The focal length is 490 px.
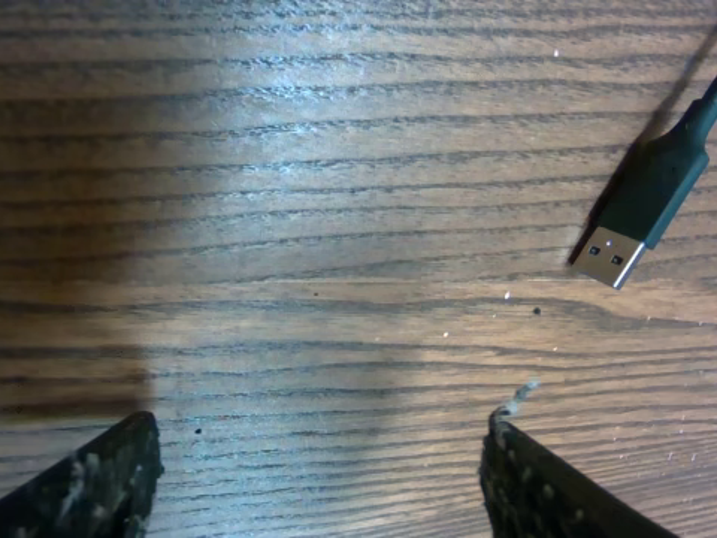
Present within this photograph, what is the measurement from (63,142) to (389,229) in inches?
2.63

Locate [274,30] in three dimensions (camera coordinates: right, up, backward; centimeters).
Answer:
(-1.6, 4.5, -9.0)

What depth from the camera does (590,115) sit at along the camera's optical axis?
123mm

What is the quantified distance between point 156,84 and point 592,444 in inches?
6.33

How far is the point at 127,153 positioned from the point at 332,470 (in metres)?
0.089

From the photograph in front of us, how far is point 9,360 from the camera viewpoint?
0.290 ft

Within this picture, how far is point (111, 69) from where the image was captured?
0.082m

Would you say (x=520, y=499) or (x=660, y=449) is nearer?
(x=520, y=499)

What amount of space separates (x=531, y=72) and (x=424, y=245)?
0.152ft

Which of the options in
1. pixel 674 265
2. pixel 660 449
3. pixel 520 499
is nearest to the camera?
pixel 520 499

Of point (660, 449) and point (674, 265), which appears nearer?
point (674, 265)

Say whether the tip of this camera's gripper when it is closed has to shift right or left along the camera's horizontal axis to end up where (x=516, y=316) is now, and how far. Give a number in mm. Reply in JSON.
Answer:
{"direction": "right", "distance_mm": 49}

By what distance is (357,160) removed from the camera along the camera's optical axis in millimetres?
104

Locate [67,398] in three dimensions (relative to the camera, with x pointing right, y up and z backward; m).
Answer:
(-0.059, -0.026, -0.094)

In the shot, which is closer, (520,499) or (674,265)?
(520,499)

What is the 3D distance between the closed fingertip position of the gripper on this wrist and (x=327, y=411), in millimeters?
24

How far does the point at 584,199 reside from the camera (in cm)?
13.0

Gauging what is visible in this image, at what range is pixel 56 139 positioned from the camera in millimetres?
82

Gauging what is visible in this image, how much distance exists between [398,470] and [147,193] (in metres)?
0.095

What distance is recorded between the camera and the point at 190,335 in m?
0.100

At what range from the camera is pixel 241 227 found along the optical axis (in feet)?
0.322

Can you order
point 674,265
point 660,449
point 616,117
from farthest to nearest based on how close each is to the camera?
point 660,449 → point 674,265 → point 616,117

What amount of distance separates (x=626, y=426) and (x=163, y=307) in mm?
150

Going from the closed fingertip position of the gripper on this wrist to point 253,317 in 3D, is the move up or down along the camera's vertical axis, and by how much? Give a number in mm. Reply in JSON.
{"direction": "up", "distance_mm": 23}

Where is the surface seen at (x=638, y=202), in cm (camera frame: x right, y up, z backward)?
(7.1, 1.7, -12.8)

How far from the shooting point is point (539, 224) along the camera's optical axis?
0.127 m

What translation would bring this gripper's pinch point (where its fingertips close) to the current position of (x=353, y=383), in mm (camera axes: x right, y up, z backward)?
(6, 6, -24)
